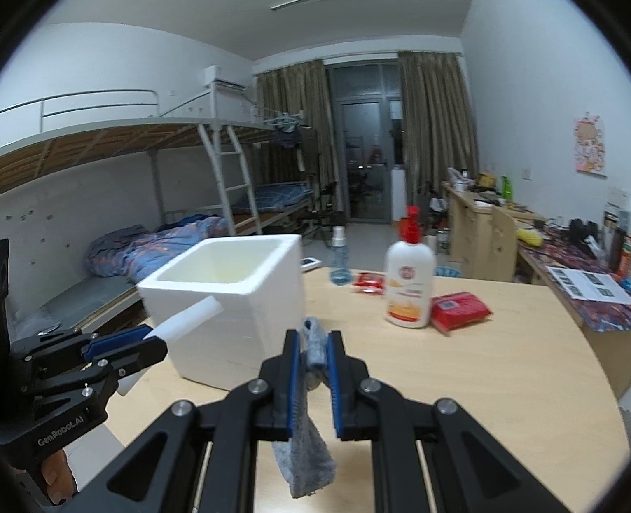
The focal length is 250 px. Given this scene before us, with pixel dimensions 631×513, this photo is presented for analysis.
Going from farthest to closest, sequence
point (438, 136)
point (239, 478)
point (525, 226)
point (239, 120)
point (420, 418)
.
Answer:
point (239, 120)
point (438, 136)
point (525, 226)
point (420, 418)
point (239, 478)

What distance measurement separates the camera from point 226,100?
306.3cm

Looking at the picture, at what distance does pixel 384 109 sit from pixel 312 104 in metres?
1.084

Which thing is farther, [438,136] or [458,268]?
[438,136]

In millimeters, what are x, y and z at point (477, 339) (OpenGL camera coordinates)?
(271, -133, -340)

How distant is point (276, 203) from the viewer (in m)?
3.225

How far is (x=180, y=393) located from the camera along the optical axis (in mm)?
283

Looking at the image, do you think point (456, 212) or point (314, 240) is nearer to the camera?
point (456, 212)

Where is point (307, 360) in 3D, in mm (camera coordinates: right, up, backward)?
(-4, -49, -113)

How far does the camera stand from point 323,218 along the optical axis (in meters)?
3.227

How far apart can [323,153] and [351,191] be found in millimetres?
738

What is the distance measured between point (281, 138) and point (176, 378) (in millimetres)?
2927

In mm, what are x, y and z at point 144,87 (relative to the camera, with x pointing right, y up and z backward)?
(-1845, 1904, -1818)

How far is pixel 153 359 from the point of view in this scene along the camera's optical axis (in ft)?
0.436

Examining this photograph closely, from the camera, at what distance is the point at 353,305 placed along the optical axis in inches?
18.99

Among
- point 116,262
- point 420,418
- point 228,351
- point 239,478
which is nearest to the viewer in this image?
point 239,478

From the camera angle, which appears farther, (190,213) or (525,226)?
(190,213)

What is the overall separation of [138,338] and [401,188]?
378.1cm

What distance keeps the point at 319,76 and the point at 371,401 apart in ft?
13.739

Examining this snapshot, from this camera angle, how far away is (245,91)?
132.91 inches

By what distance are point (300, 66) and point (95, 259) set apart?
3.809 m

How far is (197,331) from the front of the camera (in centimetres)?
25.6

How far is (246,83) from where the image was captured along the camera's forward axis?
3.365 m
